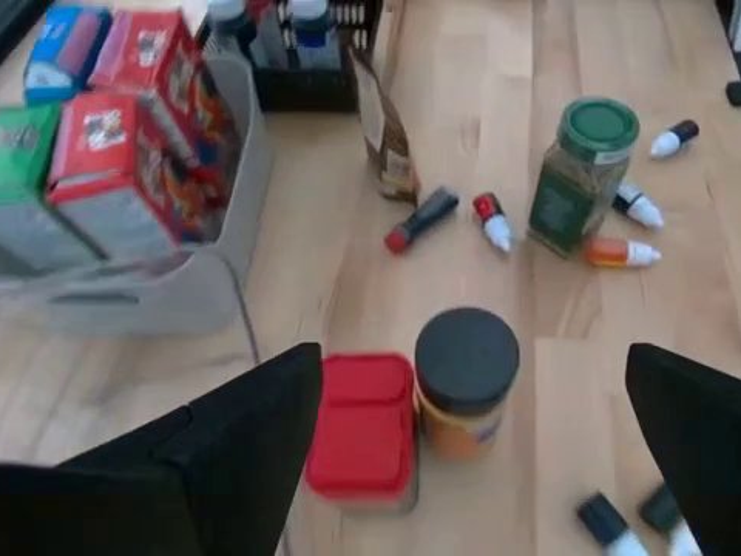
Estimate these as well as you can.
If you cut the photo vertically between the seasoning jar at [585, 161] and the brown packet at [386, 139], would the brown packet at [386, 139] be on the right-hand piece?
no
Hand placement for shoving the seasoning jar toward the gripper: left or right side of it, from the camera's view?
right
